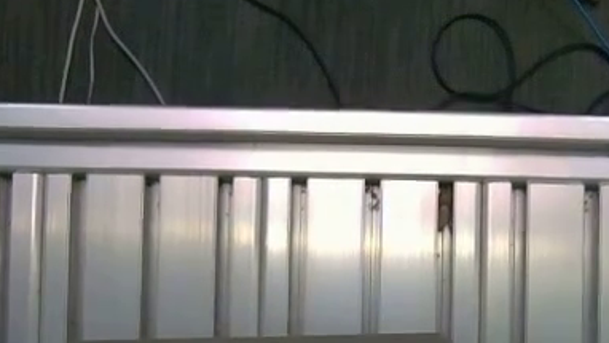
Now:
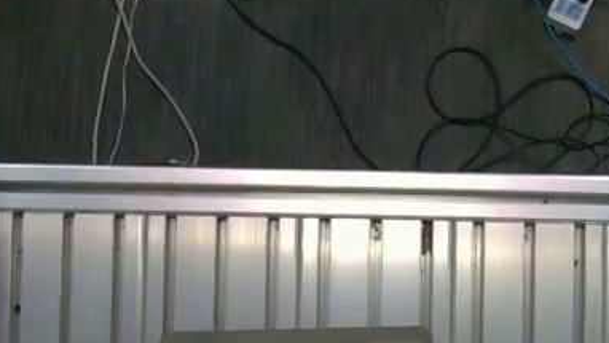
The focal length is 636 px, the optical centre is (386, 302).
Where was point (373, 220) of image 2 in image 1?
[369, 182]
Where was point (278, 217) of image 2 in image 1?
[232, 177]
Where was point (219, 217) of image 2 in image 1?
[148, 177]
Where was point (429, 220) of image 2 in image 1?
[448, 182]
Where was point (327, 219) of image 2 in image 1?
[303, 180]
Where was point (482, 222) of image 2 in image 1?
[523, 184]
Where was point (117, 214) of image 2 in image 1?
[1, 172]
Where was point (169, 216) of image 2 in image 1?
[77, 175]
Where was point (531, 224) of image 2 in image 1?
[593, 186]
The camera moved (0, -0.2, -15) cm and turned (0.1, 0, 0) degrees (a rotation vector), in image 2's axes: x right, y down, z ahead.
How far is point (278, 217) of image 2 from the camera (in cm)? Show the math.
In image 1: (232, 177)
Lens distortion: small
With the camera's turn undone = (232, 177) rotated by (-0.1, 0, 0) degrees = (232, 178)
Shift in x = 232 − 278 = -46 px
Pixels from centre = 232 − 386 = -154 px
Depth = (focal length × move right − pixels from centre × move ahead) ÷ shift = (636 × 0 − (-154) × (-15)) ÷ (-46) = (0 − 2310) ÷ (-46) = -2310 ÷ (-46) = 50.2 cm
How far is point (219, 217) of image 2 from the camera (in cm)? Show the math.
In image 1: (148, 177)
Lens distortion: small
With the camera's turn undone = (148, 177) rotated by (-0.1, 0, 0) degrees = (148, 178)
Shift in x = 148 − 219 = -71 px
Pixels from centre = 148 − 386 = -238 px
Depth = (focal length × move right − pixels from centre × move ahead) ÷ shift = (636 × 0 − (-238) × (-15)) ÷ (-71) = (0 − 3570) ÷ (-71) = -3570 ÷ (-71) = 50.3 cm
